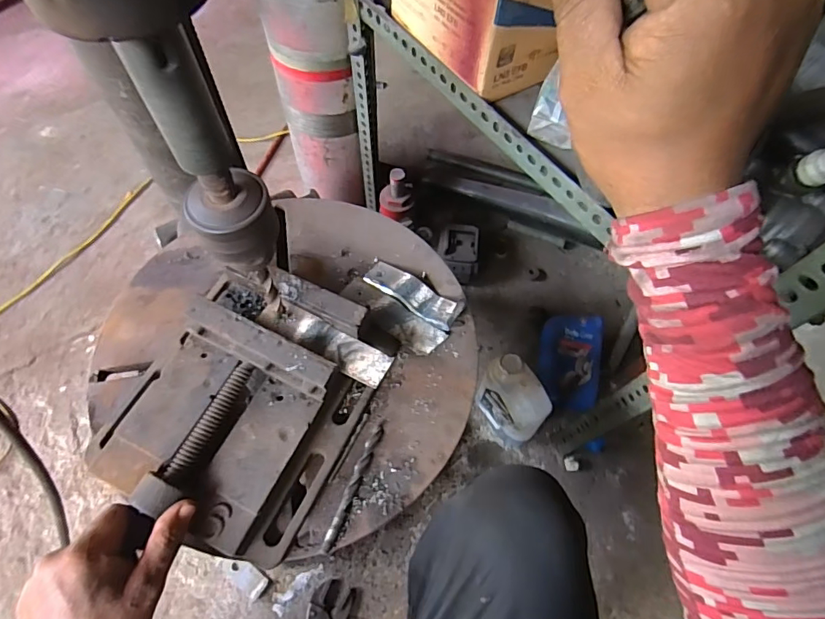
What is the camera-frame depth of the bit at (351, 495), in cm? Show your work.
Edges: (381, 420), (323, 555)
Physical size across the line of sight ≈ 13.1 cm
Apparent size = sqrt((381 - 323)^2 + (555 - 420)^2) = 147 px
Focal length ≈ 480 px
Depth = focal length * physical size / apparent size = 480 * 13.1 / 147 = 42.8 cm
